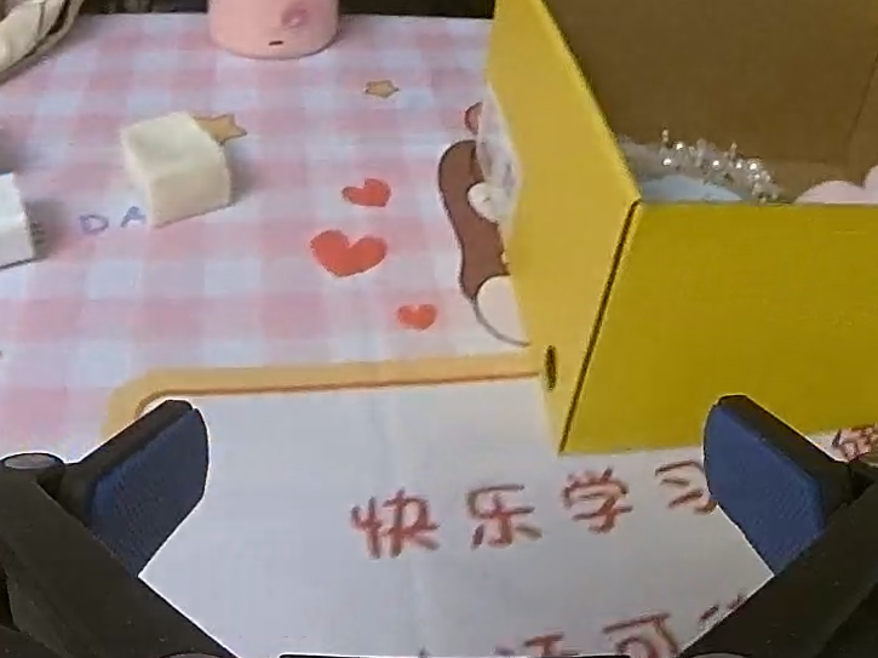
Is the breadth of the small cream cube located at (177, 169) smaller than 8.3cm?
Yes
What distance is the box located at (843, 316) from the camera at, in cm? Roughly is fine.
31cm.
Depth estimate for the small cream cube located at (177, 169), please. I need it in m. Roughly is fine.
Estimated at 0.41m.
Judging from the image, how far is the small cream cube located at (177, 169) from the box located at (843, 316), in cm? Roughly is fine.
My estimate is 30cm.
